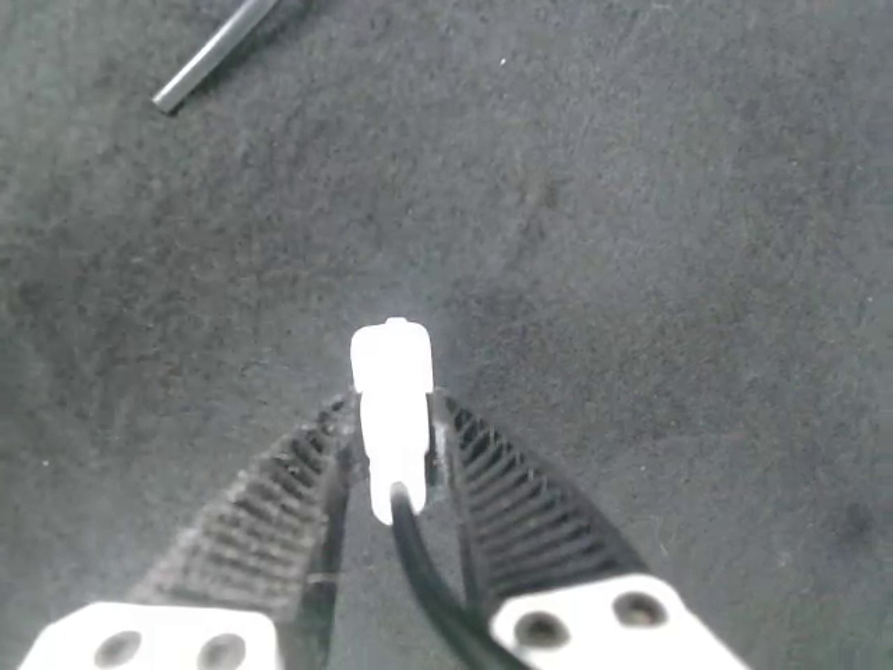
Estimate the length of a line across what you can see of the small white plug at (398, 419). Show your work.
True span ≈ 1.3 cm
Opposite edges: (362, 423), (427, 417)
Apparent span = sqrt((427 - 362)^2 + (423 - 417)^2) = 65 px
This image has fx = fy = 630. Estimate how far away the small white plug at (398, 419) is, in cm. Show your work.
Distance from the camera = focal length * true span / apparent span = 630 * 1.3 / 65 = 12.6 cm
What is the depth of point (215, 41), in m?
0.14
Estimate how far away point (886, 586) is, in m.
0.18
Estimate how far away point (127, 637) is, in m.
0.07
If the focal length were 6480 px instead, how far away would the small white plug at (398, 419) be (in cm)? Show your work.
Distance from the camera = focal length * true span / apparent span = 6480 * 1.3 / 65 = 129.6 cm
